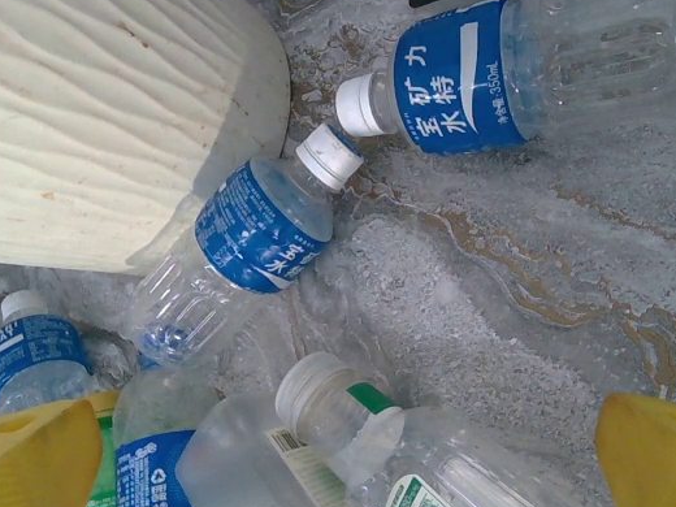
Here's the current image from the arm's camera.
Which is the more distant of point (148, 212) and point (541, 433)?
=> Seen from the camera, of point (148, 212) and point (541, 433) the further one is point (148, 212).
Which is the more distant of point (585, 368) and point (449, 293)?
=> Seen from the camera, of point (585, 368) and point (449, 293) the further one is point (449, 293).
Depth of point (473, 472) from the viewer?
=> Point (473, 472) has a depth from the camera of 7.1 inches.
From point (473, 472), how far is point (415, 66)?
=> The vector from point (473, 472) to point (415, 66) has a length of 6.2 inches.
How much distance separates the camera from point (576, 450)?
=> The estimated depth of point (576, 450) from the camera is 8.1 inches.
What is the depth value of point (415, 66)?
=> Looking through the camera, point (415, 66) is about 8.2 inches away.
